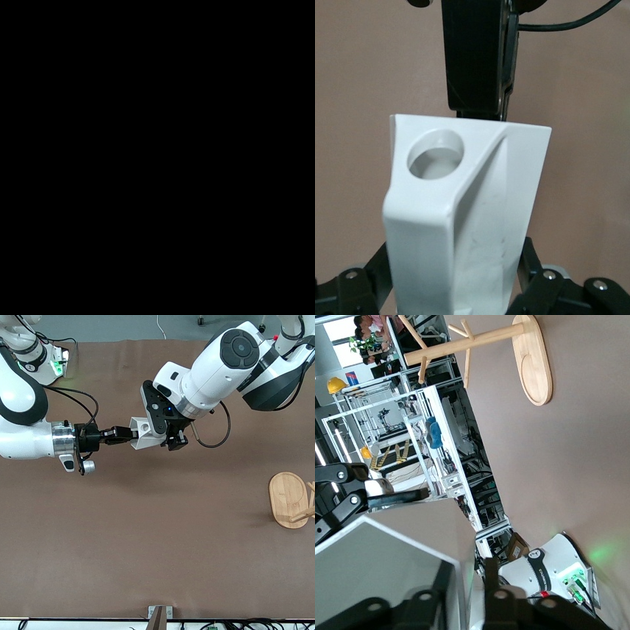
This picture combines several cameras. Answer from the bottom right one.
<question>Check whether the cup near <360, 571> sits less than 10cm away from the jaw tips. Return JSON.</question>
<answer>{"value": true}</answer>
